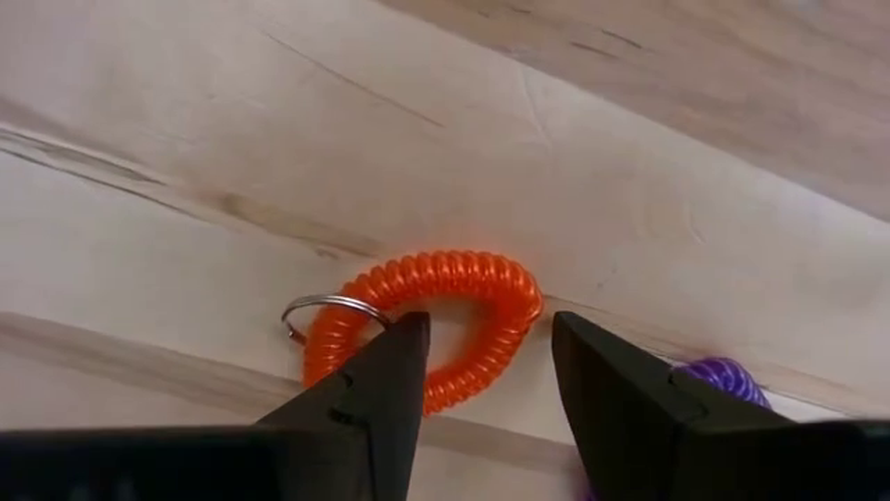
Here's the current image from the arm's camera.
What two moves in the plane normal to the approach direction would put the TCP in line with the orange spring keychain @ [473, 272], in mm?
left by 6 millimetres, then up by 19 millimetres
